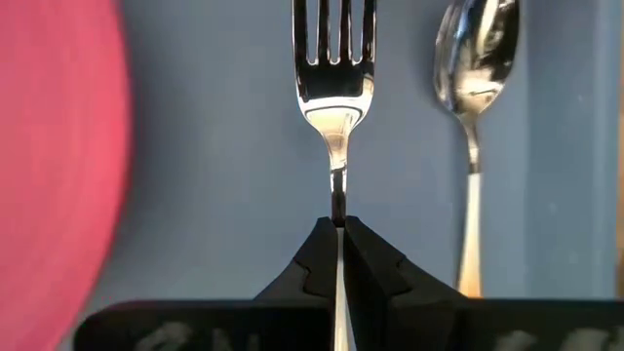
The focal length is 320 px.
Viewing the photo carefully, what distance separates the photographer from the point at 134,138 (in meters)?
0.13

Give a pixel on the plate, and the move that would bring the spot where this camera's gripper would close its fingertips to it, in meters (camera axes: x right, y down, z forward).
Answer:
(54, 146), offset (-0.113, -0.030, 0.016)

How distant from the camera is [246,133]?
128 millimetres

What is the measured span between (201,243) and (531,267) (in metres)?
0.15

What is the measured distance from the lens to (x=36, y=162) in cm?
12.6

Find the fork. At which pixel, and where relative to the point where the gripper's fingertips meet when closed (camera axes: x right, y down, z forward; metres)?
(335, 67), offset (-0.003, -0.052, -0.010)

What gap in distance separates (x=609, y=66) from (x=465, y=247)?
0.292 ft

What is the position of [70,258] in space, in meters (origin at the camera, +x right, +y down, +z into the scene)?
(-0.098, 0.033, 0.127)

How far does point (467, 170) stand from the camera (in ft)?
0.47

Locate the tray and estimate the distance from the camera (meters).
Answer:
(224, 127), 0.128 meters

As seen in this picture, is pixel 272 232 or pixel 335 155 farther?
pixel 272 232

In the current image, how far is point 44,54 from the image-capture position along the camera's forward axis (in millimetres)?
122

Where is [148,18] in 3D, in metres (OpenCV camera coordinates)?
(-0.065, -0.063, 0.124)

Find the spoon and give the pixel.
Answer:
[476, 67]

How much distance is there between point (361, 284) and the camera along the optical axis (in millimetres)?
78

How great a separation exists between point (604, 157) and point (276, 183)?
0.13 meters

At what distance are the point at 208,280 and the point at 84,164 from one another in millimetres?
68

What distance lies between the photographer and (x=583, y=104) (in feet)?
0.41

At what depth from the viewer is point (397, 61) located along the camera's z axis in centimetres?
13.7

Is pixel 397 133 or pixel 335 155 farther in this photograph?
pixel 397 133
